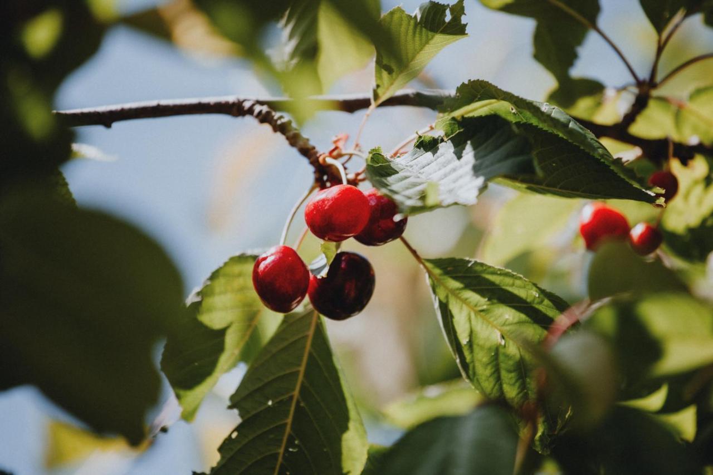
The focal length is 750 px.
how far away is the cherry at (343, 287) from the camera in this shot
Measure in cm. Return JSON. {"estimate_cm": 22.8}
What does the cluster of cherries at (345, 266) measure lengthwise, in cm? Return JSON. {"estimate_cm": 4.6}
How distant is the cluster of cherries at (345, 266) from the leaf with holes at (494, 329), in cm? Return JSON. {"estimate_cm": 4.9}
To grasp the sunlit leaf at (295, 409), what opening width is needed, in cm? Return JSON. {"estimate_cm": 4.3}
